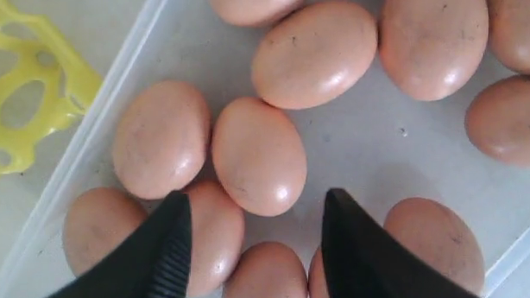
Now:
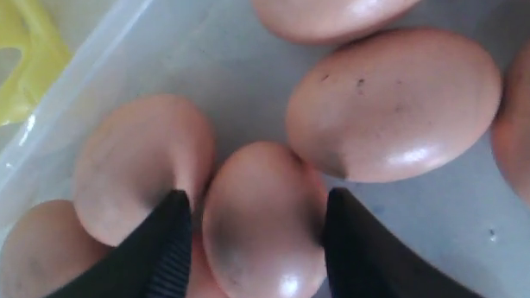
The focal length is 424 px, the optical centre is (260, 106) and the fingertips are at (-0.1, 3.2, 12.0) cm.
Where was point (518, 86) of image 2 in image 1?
[384, 23]
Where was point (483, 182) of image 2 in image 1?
[384, 93]
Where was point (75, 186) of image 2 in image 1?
[119, 160]
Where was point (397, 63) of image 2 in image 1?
[312, 24]
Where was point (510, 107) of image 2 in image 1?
[384, 38]
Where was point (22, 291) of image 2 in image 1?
[91, 250]
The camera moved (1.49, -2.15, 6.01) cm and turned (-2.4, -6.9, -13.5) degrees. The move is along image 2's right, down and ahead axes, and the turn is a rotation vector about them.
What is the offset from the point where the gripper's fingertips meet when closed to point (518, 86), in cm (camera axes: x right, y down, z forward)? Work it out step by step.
Same point in image 1: (384, 23)
Lens distortion: small
With the camera's turn undone = (384, 23) rotated by (2.4, 6.9, 13.5) degrees = (462, 39)
Shift in x = 462 - 518 = -56 px
Pixels from centre = 462 - 260 = 202 px
Depth = (focal length · move right - pixels from centre · move ahead) / shift = (424 · 1.49 - 202 · 6.01) / (-56) = (631.76 - 1214.02) / (-56) = -582.26 / (-56) = 10.4 cm
Right of the camera = (x - centre x) · depth / focal length = (518 - 260) · 10.4 / 424 = 6.3 cm
Down from the camera = (y - centre y) · depth / focal length = (86 - 106) · 10.4 / 424 = -0.5 cm
From the fingertips = (right, down, depth) - fingertips = (6.3, -0.5, 10.4) - (-0.1, 3.2, 12.0) = (6.4, -3.7, -1.6) cm
Would the fingertips close on that exact spot? no
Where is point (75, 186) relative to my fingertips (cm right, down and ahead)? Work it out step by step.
Same point in image 1: (119, 160)
Lens distortion: small
With the camera's turn undone = (119, 160) rotated by (2.4, 6.9, 13.5) degrees = (167, 113)
Shift in x = 167 - 75 = 92 px
Pixels from centre = 167 - 260 = -93 px
Depth = (focal length · move right - pixels from centre · move ahead) / shift = (424 · 1.49 - (-93) · 6.01) / 92 = (631.76 - (-558.93)) / 92 = 1190.69 / 92 = 12.9 cm
Right of the camera = (x - centre x) · depth / focal length = (75 - 260) · 12.9 / 424 = -5.6 cm
Down from the camera = (y - centre y) · depth / focal length = (186 - 106) · 12.9 / 424 = 2.4 cm
From the fingertips = (right, down, depth) - fingertips = (-5.6, 2.4, 12.9) - (-0.1, 3.2, 12.0) = (-5.5, -0.8, 0.9) cm
Would the fingertips close on that exact spot? no
